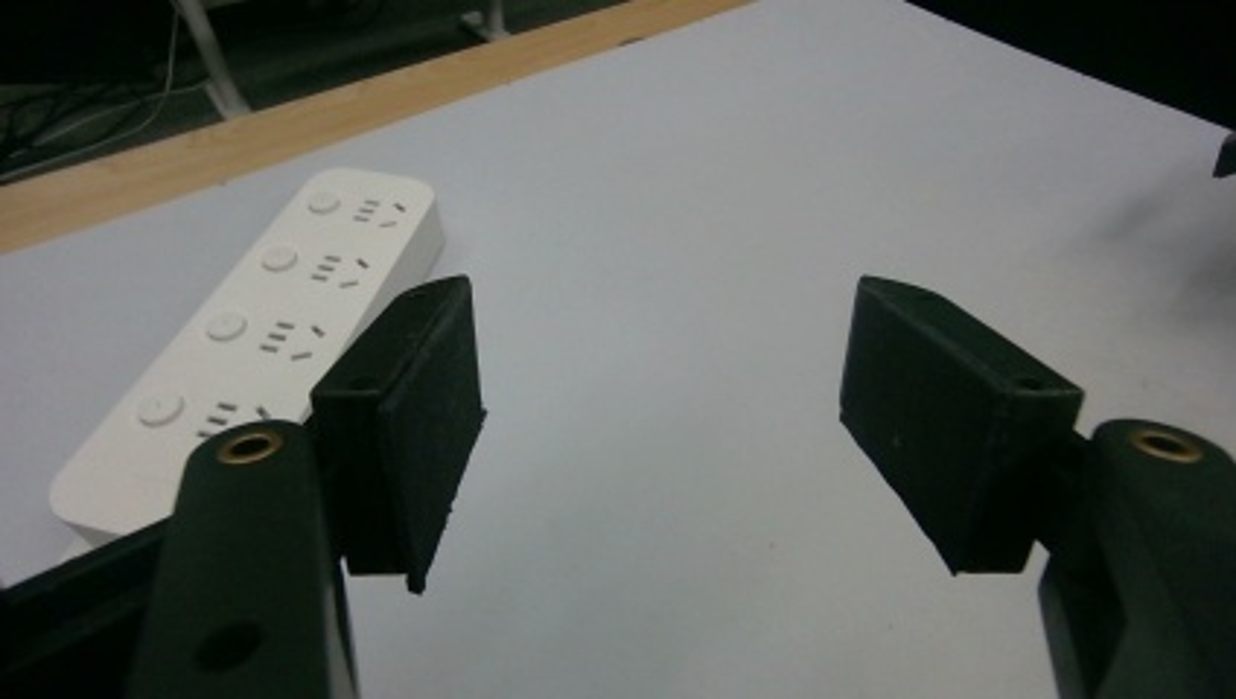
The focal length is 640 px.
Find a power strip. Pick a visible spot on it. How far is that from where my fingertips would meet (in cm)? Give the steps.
Where the fingertips would meet: pixel (646, 322), depth ≈ 10.8 cm
Power strip: pixel (249, 342), depth ≈ 25.3 cm
Forward = object depth − fingertip depth = 25.3 − 10.8 = 14.5 cm
Right of the fingertips ≈ -15.3 cm
Down from the fingertips ≈ 0.2 cm
Straight-line distance = √(forward² + right² + down²) = √(14.5² + (-15.3)² + 0.2²) = 21.1 cm
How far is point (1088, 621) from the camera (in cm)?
6.9
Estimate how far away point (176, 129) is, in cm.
148.6
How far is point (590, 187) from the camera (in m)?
0.387
